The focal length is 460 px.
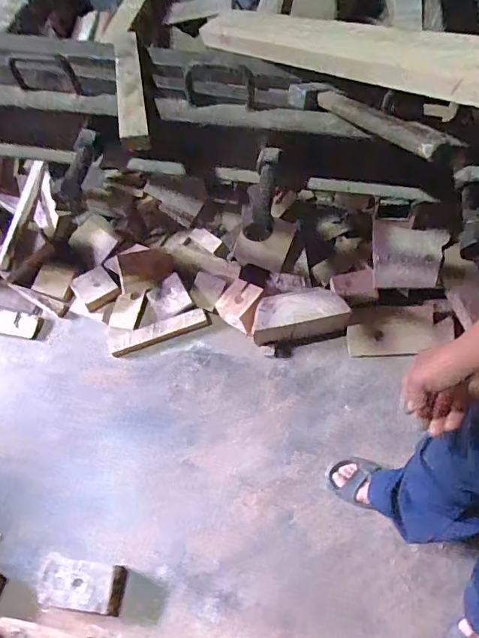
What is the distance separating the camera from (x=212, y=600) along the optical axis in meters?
1.100

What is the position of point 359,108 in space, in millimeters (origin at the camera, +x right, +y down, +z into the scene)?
(178, -313, 678)

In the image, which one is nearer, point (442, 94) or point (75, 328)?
point (442, 94)

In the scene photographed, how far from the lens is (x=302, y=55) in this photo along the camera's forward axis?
2.426 ft

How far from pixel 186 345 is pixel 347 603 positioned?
79.2 cm

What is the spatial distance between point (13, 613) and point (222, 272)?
1.047 meters

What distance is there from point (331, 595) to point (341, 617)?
48 millimetres

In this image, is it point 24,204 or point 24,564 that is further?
point 24,204

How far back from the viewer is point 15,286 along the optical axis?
1.472m

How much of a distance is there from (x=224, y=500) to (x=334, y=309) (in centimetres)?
60.1

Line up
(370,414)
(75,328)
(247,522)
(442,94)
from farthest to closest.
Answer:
(75,328)
(370,414)
(247,522)
(442,94)

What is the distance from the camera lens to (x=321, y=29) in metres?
0.719

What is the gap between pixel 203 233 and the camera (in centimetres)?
149.0

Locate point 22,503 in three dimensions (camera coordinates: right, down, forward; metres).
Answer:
(-0.580, 0.494, 1.223)

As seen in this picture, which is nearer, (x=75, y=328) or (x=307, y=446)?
(x=307, y=446)

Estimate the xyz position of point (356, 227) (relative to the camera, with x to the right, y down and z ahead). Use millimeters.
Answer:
(370, -287, 1437)

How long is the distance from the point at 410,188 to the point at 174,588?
3.438 ft

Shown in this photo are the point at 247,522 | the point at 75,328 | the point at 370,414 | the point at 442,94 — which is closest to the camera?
the point at 442,94

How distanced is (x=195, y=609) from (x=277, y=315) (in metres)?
0.762

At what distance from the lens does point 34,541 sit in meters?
1.172

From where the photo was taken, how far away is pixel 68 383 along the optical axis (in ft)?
4.478

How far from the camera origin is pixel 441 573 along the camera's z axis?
1.093 m

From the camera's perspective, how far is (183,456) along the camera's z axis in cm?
126.2
